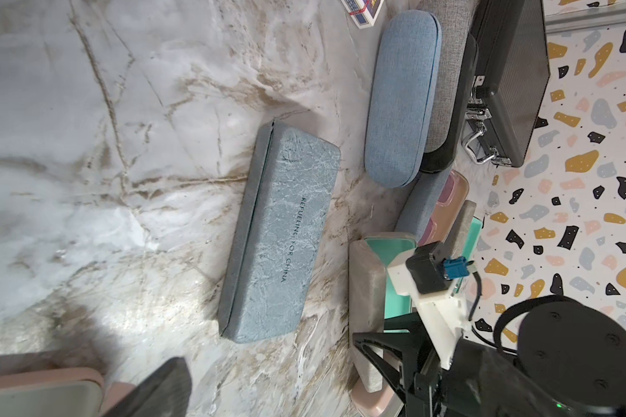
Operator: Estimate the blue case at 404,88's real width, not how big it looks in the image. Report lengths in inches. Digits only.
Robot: 2.4
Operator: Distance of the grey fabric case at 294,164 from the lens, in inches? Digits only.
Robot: 8.5
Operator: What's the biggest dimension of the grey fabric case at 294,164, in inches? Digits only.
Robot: 6.1
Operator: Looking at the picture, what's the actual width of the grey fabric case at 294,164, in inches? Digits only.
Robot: 2.7
